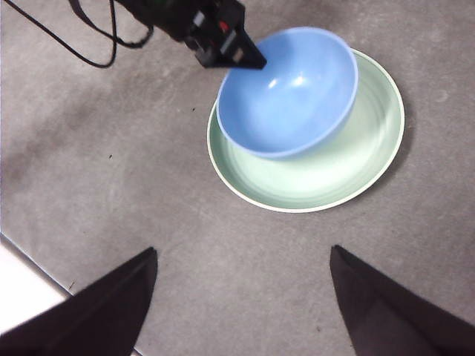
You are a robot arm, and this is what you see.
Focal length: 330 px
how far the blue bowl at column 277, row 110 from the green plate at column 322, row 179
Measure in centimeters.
9.2 cm.

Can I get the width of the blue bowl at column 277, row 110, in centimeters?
13.9 cm.

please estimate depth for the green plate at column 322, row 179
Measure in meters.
0.337 m.

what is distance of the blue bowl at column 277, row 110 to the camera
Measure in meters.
0.368 m.

